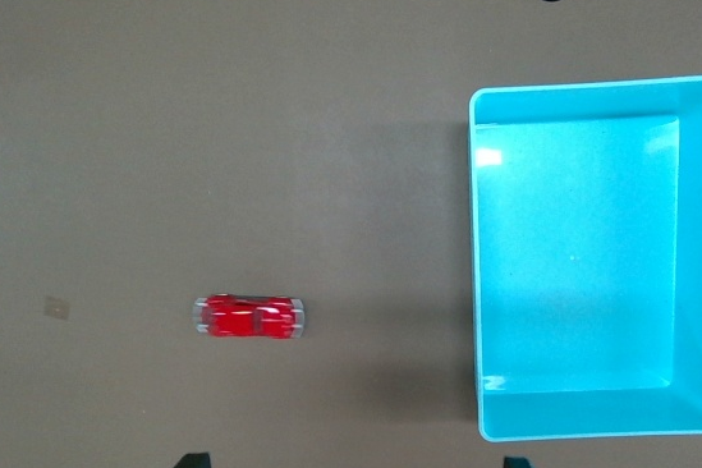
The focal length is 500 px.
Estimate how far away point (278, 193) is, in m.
0.542
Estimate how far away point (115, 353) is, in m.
0.572
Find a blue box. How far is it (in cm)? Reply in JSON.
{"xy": [611, 186], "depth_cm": 52.4}
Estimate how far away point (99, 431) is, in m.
0.585
